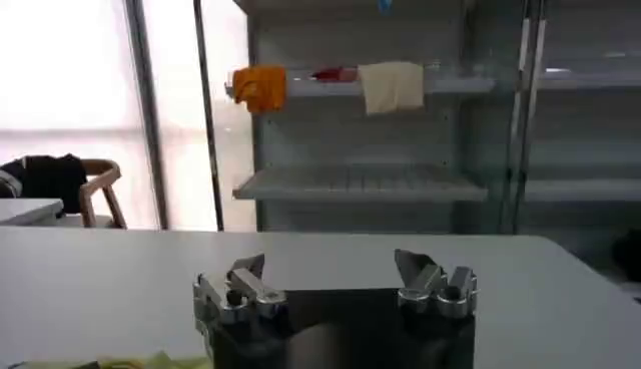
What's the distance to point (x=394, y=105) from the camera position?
1.092 m.
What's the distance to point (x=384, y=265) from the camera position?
0.523 m.
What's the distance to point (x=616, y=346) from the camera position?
0.343 m.
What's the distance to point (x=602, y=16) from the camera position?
1.285 m.
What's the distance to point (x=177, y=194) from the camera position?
1.940 m.
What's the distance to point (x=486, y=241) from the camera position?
0.596 m.
